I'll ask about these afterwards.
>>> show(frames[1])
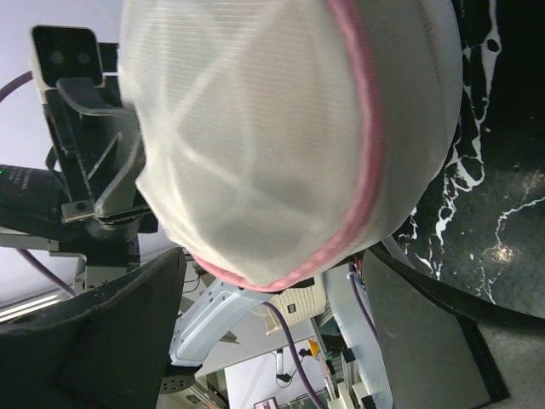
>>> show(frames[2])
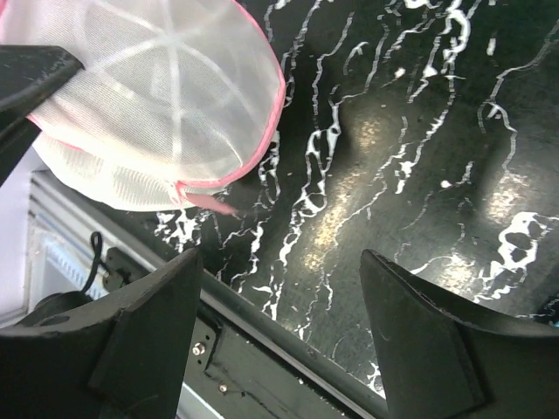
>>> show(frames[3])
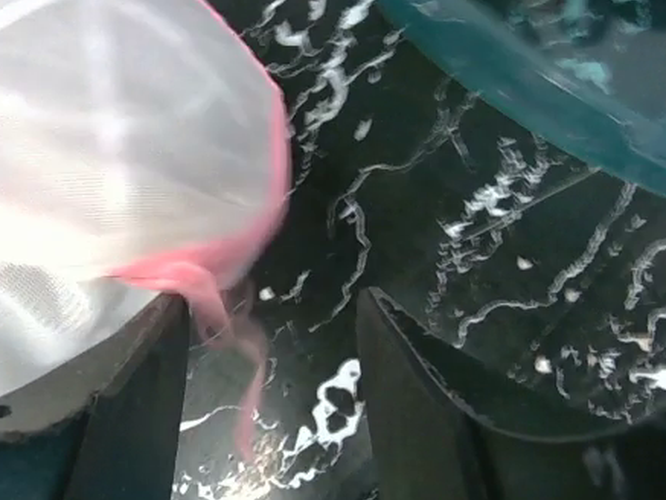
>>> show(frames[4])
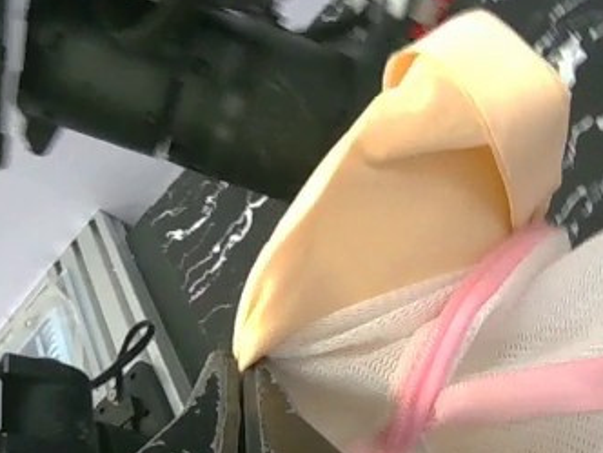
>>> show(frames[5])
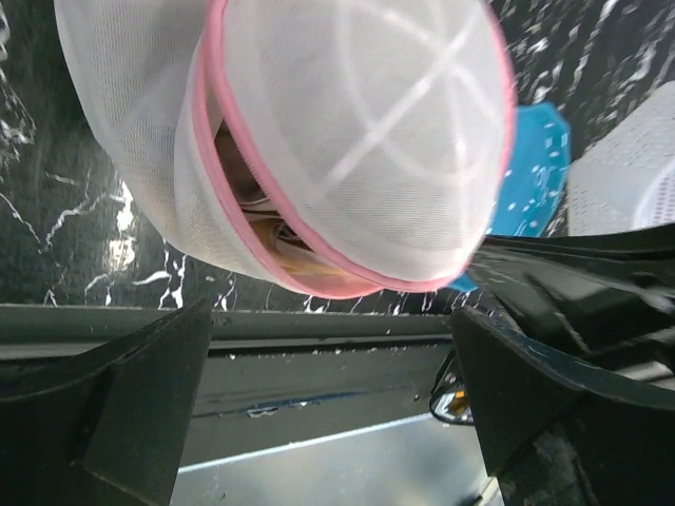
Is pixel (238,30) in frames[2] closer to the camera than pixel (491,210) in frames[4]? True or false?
False.
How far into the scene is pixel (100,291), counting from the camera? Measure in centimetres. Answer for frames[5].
~25.8 cm.
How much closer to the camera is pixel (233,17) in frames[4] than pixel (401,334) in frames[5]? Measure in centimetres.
22.5 cm.
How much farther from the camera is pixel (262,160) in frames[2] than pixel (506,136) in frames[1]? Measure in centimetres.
17.8 cm.
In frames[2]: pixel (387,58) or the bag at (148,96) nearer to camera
The bag at (148,96).
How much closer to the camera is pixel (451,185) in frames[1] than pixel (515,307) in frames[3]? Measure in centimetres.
9.7 cm.
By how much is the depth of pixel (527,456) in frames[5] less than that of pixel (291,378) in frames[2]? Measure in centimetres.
27.0 cm.
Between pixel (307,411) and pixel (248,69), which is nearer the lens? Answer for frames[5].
Pixel (248,69).
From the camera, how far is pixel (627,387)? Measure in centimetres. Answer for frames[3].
~29.7 cm.
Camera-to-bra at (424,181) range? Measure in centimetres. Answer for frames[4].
~15.6 cm.
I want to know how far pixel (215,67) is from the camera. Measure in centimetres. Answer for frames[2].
~19.7 cm.
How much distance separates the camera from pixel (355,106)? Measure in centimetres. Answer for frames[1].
~9.0 cm.
